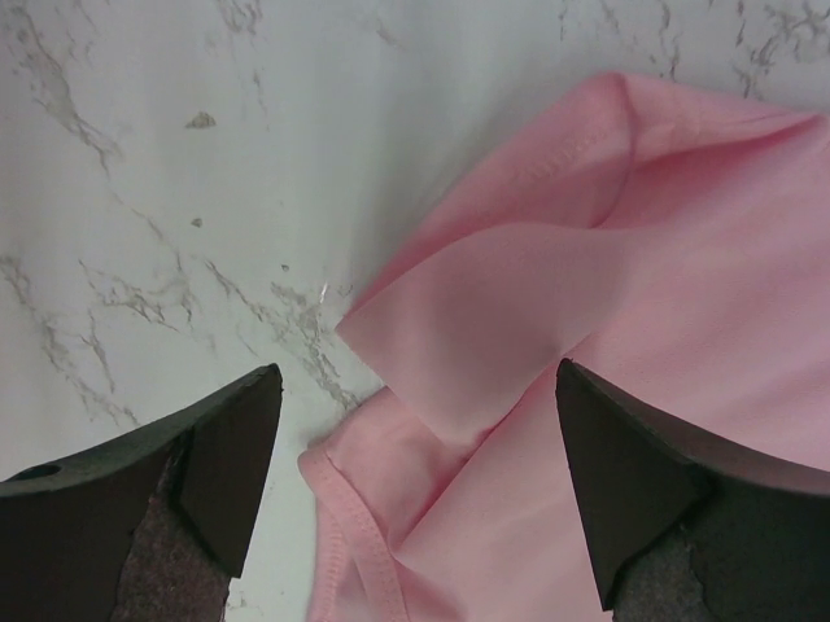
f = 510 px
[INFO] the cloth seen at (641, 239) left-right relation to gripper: right
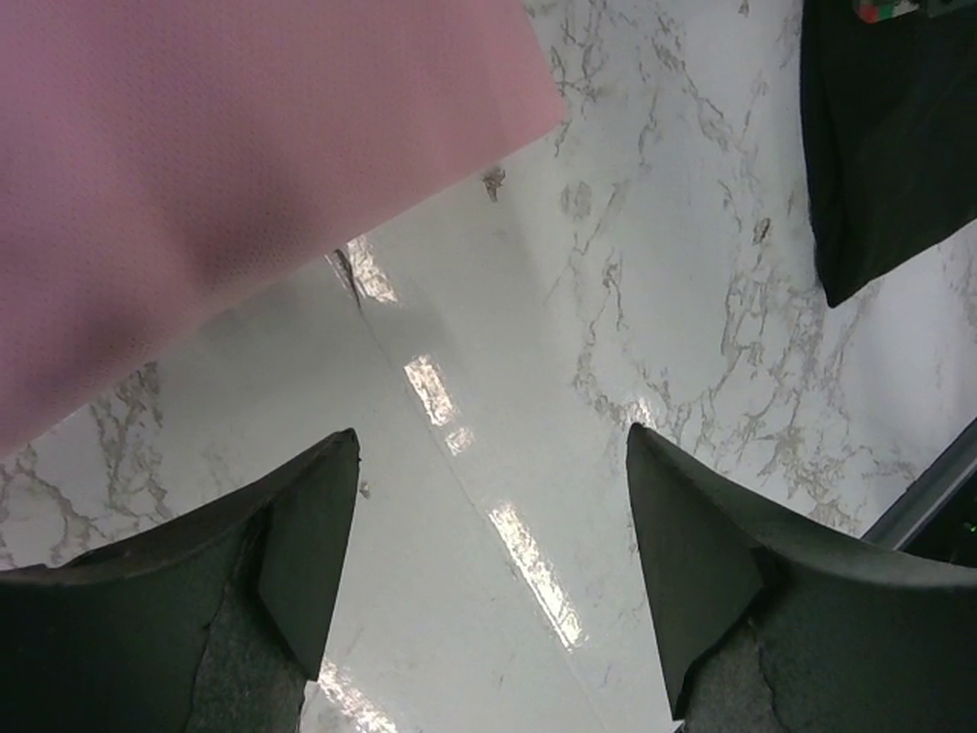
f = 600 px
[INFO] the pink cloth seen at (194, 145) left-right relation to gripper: left
